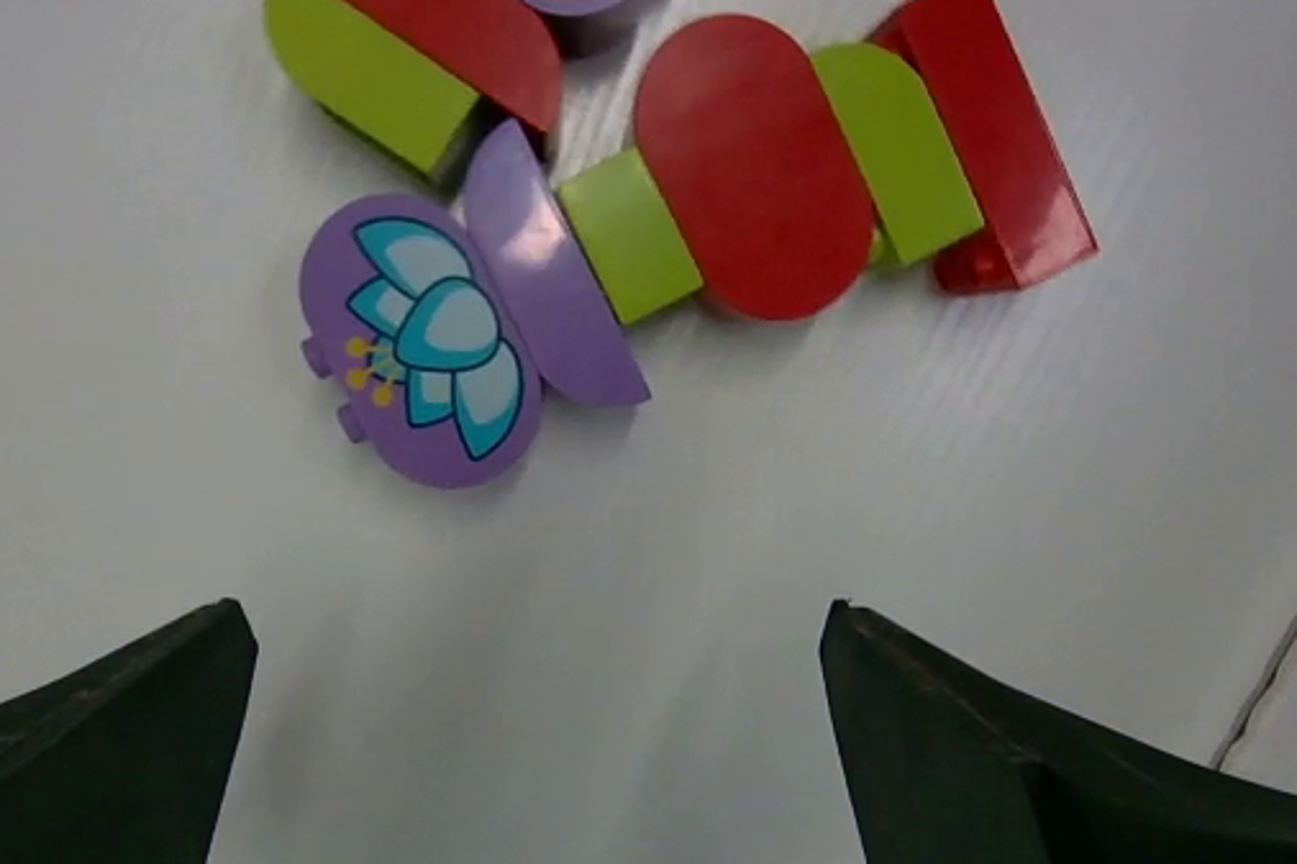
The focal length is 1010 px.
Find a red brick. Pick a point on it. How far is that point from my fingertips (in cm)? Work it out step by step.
Where the fingertips would meet: pixel (533, 631), depth: about 14.9 cm
Red brick: pixel (998, 134), depth: about 20.3 cm
Forward = object depth - fingertip depth = 20.3 - 14.9 = 5.4 cm
Right of the fingertips: about 9.2 cm
Down from the fingertips: about -9.4 cm
Straight-line distance = sqrt(forward^2 + right^2 + down^2) = sqrt(5.4^2 + 9.2^2 + (-9.4)^2) = 14.2 cm
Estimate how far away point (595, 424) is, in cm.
24.0
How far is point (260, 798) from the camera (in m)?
0.253
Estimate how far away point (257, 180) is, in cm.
23.0
